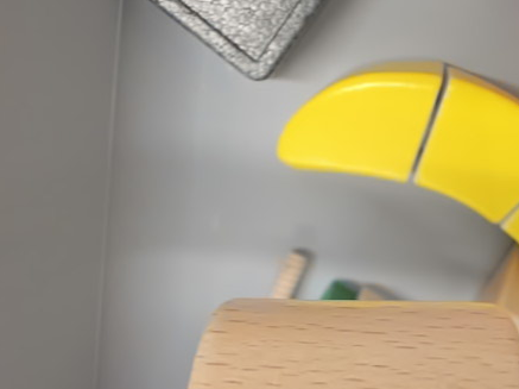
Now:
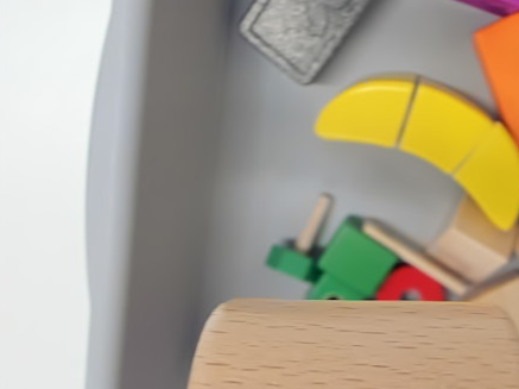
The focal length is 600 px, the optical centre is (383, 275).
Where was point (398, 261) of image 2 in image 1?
hidden
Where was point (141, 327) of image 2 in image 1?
out of view
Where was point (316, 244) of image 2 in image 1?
hidden
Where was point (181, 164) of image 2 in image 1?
[36, 218]
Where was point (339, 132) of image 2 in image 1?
[316, 157]
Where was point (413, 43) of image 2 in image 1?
[437, 12]
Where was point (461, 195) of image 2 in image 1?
[510, 251]
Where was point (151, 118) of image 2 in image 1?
out of view
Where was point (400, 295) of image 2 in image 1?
out of view
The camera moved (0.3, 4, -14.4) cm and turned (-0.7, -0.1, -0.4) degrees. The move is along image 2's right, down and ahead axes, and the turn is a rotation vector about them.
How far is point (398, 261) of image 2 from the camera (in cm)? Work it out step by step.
In image 1: hidden, so can't triangulate
Estimated depth ≈ 40.9 cm
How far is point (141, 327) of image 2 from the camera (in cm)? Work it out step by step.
In image 1: out of view, so can't triangulate
Estimated depth ≈ 32.9 cm
